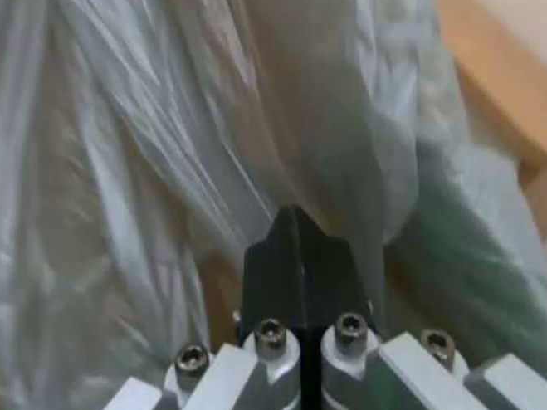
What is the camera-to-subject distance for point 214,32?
0.142 meters

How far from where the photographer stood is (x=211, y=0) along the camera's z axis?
0.461 ft

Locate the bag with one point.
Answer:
(153, 99)

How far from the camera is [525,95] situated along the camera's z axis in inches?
14.93

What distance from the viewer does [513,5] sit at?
600mm

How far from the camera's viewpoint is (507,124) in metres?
0.315

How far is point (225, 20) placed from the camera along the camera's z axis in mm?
141
